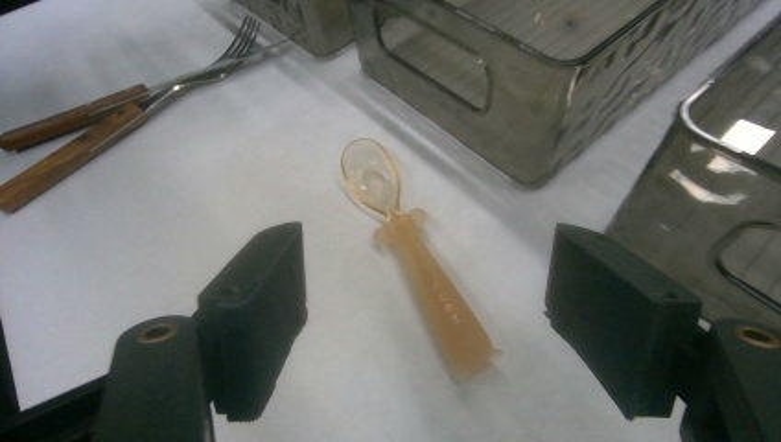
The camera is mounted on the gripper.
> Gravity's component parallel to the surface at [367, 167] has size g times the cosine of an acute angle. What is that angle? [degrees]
86°
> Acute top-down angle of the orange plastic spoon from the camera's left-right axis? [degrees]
69°
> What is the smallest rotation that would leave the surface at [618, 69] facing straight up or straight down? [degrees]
90°
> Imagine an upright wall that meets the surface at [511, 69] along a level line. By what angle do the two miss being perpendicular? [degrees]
90°
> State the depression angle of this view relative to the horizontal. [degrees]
57°
